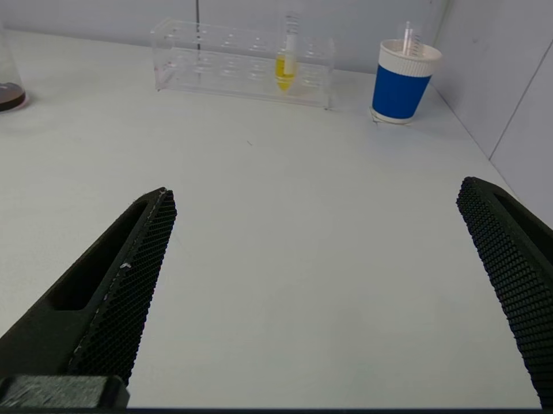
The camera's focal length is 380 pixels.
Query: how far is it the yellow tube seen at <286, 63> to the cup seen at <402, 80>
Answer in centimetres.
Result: ~15.1 cm
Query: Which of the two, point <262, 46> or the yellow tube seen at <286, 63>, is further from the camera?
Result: point <262, 46>
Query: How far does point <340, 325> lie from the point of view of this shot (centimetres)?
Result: ~24.8 cm
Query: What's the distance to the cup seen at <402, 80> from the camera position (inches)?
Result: ~18.2 in
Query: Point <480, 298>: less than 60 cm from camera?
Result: yes
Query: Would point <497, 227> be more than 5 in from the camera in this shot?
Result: no
